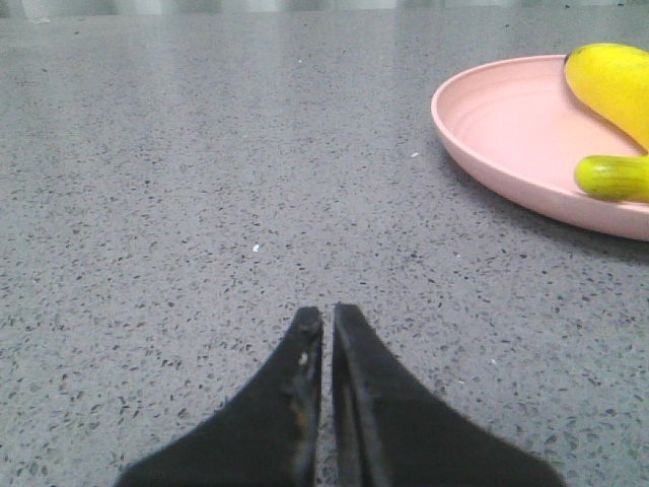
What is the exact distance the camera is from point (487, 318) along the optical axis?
183 mm

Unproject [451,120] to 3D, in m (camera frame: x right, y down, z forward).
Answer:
(0.074, -0.060, 0.294)

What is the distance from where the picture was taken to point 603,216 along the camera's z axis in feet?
0.633

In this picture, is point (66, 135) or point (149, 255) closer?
point (149, 255)

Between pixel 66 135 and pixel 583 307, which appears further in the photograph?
pixel 66 135

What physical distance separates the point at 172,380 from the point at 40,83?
353 millimetres

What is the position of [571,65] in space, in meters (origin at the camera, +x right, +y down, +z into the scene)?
(0.156, -0.100, 0.320)

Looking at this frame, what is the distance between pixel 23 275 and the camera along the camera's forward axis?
21.1 centimetres

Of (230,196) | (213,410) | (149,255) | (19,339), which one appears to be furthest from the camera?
(230,196)

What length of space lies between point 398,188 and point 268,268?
3.45 inches

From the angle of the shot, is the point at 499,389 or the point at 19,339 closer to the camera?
the point at 499,389

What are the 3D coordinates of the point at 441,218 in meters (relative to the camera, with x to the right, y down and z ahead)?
(0.055, -0.002, 0.235)

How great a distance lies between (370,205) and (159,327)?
11.4cm

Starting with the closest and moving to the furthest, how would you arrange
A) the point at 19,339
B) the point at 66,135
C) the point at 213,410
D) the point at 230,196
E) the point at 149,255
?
the point at 213,410 → the point at 19,339 → the point at 149,255 → the point at 230,196 → the point at 66,135

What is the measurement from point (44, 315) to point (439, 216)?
171 mm

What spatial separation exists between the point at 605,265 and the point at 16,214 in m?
0.271

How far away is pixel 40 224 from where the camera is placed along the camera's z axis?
0.793 ft

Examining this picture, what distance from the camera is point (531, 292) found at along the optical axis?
0.632 feet

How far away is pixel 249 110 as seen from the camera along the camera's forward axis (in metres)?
0.355

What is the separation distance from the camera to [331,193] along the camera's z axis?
0.258m

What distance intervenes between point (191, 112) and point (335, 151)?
12.2 cm

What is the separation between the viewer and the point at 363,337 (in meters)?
0.095

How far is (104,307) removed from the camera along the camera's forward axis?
19.3cm
